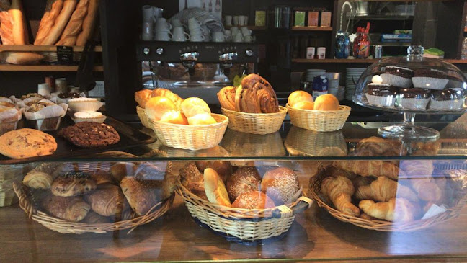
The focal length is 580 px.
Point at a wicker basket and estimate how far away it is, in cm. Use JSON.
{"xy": [86, 227], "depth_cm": 132.5}
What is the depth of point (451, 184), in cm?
142.9
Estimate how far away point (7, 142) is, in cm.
124.3
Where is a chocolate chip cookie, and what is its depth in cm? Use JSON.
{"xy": [90, 135], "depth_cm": 132.2}
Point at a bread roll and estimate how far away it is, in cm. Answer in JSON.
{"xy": [65, 207], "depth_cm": 132.6}
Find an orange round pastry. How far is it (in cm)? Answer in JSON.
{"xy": [254, 201], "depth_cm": 130.8}
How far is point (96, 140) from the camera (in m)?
1.31
